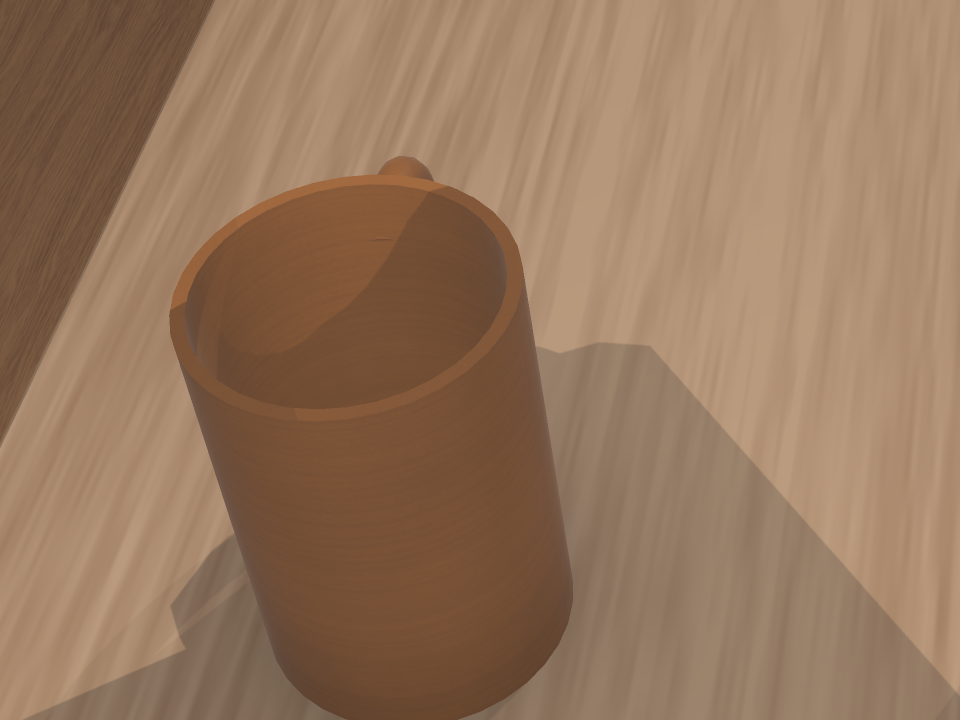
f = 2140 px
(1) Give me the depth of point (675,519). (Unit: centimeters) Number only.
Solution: 48.0
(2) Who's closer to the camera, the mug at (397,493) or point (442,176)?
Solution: mug at (397,493)
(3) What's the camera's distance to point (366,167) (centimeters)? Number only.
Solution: 58.4
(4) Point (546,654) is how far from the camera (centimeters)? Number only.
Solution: 45.6
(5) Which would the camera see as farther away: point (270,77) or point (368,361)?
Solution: point (270,77)
